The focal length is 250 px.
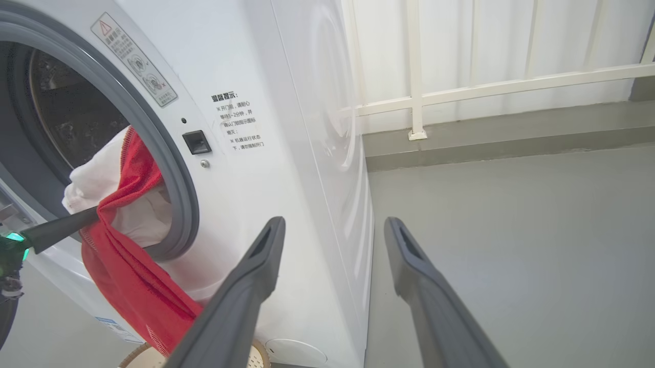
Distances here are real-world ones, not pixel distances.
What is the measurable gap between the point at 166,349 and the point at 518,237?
2.362 feet

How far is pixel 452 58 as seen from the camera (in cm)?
81.8

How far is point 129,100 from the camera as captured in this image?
215 mm

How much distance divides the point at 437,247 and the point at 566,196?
405 mm

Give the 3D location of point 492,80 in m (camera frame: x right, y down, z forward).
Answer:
(0.563, -0.354, 0.835)

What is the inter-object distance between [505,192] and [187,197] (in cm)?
81.9

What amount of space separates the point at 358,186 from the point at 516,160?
0.690m

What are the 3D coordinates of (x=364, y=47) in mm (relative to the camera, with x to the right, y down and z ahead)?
(125, -465, 840)

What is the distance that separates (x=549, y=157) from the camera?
822 millimetres

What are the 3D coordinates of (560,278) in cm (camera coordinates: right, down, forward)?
(46.4, 18.9, 47.8)

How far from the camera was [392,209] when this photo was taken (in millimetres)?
766

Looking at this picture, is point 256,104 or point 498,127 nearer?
point 256,104

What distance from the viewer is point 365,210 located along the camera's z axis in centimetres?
54.9

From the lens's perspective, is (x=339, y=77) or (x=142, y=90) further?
(x=339, y=77)

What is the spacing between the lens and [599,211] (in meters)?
0.591

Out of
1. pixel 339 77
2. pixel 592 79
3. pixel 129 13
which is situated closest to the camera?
pixel 129 13

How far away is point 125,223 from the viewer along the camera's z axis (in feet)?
0.927

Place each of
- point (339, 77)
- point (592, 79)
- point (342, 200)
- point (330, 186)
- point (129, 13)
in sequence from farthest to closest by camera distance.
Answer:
point (592, 79) > point (339, 77) > point (342, 200) > point (330, 186) > point (129, 13)

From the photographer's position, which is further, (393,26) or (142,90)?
(393,26)

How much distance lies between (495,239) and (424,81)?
0.566 meters

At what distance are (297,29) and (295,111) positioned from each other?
3.22 inches

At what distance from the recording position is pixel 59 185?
0.364m

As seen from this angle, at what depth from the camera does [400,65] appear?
0.849m
